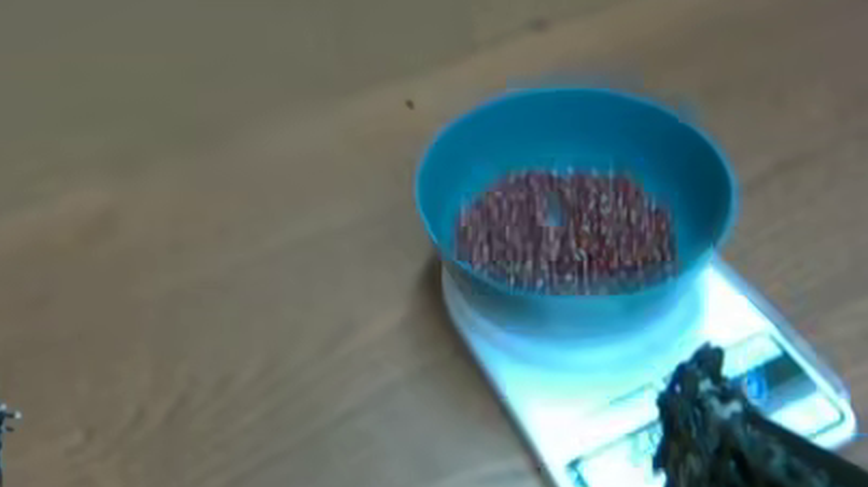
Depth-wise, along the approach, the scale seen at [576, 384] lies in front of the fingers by 21.7 centimeters.
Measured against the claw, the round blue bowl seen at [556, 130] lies right.
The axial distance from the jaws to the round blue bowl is 34.8 centimeters.
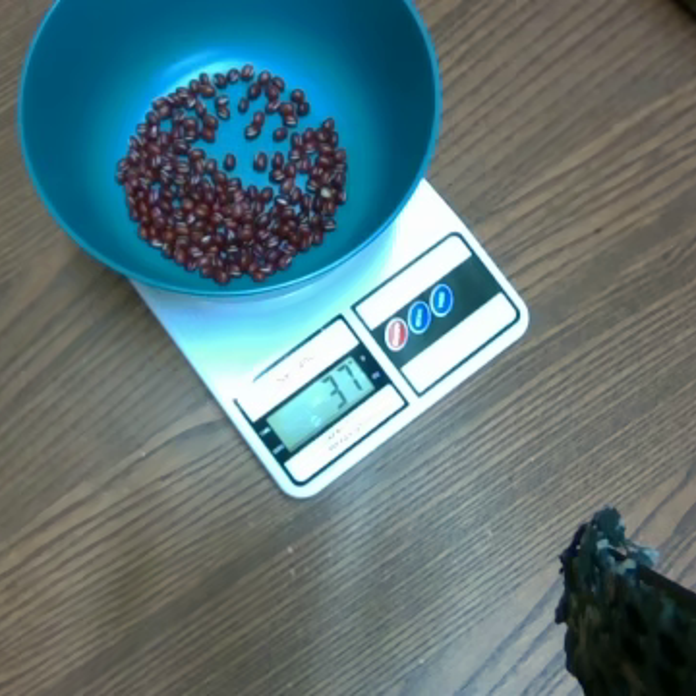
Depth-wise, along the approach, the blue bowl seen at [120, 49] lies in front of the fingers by 25.0 centimeters.
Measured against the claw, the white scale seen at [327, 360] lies right.
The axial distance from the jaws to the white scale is 20.3 centimeters.
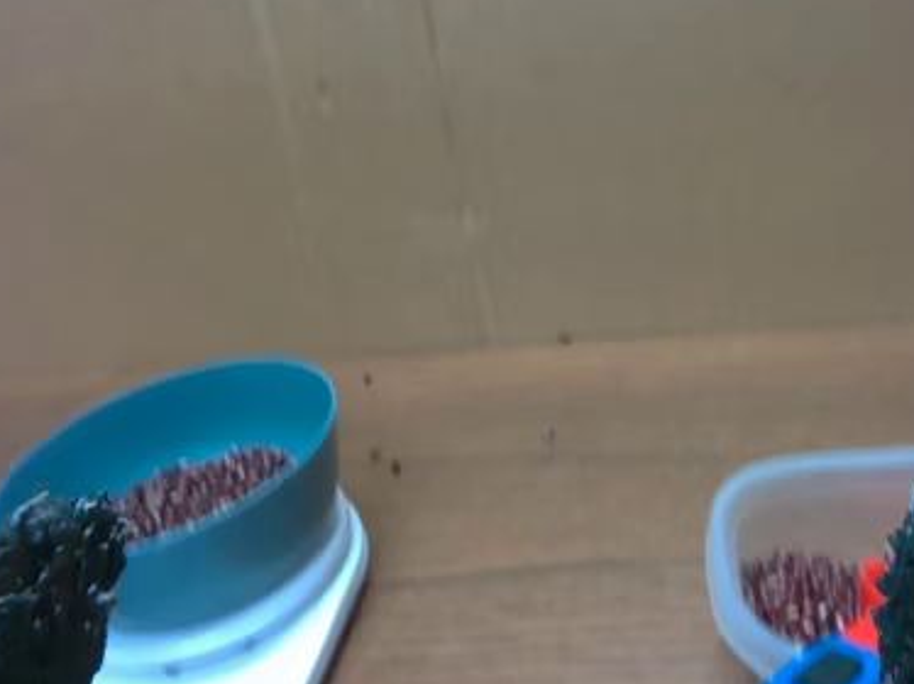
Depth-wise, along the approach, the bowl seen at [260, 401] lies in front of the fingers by 31.9 centimeters.
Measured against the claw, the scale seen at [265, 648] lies left.
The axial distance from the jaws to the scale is 18.2 centimeters.
